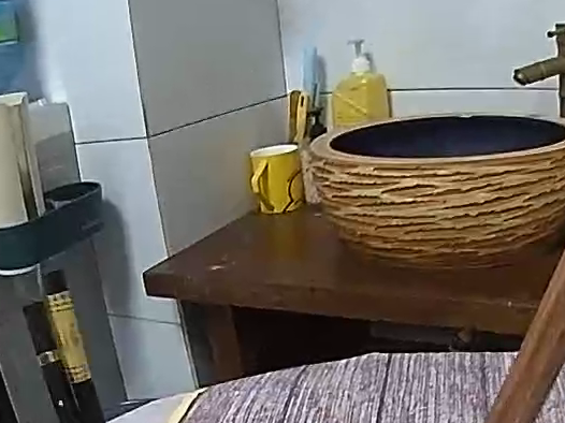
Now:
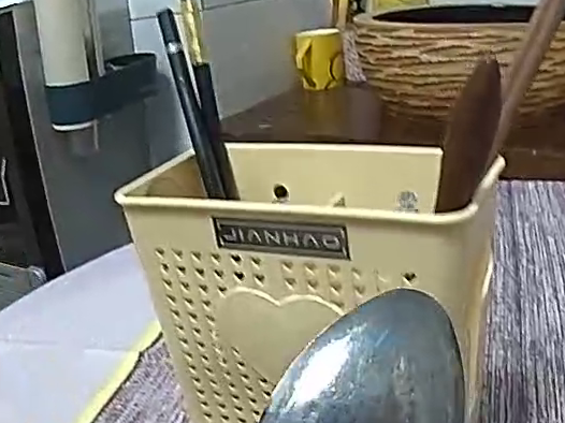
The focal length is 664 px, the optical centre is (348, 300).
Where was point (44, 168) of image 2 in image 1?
out of view
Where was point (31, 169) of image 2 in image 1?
out of view
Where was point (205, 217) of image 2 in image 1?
out of view
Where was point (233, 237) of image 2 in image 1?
out of view
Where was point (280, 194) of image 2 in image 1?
out of view
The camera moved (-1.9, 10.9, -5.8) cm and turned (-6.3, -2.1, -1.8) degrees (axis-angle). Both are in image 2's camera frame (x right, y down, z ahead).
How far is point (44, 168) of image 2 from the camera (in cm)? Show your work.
Same point in image 1: out of view, so can't triangulate
Depth by eye ~ 91.7 cm
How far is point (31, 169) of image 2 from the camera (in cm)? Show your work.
Same point in image 1: out of view, so can't triangulate
Depth by eye ~ 90.7 cm
